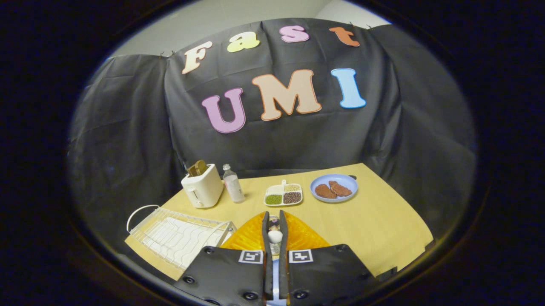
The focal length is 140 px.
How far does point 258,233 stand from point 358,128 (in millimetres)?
853

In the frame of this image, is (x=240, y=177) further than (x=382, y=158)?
Yes

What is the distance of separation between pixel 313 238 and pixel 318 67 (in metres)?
0.952

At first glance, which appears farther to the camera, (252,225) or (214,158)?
(214,158)

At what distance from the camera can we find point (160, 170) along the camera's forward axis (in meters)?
0.775

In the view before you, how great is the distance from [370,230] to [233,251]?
429mm

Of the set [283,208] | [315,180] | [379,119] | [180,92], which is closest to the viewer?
[283,208]

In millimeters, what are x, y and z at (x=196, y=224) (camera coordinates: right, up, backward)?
(-324, -310, -443)

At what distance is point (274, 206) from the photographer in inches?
20.59

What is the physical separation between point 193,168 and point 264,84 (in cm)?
67.9

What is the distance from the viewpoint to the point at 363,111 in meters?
0.680

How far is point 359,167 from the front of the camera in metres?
0.664

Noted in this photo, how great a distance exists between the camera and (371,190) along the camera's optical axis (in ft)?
1.531

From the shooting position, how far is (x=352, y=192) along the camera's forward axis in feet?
1.554

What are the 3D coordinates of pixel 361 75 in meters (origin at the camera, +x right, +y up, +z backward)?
(0.554, 0.613, -0.610)

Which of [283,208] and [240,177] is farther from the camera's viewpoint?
[240,177]

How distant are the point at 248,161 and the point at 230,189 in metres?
0.408

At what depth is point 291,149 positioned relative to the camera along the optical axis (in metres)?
0.865

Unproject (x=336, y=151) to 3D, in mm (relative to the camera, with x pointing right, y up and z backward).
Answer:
(376, 53, -798)

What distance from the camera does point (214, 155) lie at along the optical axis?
95.4cm

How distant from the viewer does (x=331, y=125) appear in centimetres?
76.7

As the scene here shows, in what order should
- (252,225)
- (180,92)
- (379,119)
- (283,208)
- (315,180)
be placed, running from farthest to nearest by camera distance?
(180,92)
(379,119)
(315,180)
(283,208)
(252,225)

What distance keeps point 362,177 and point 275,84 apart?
76.3 cm
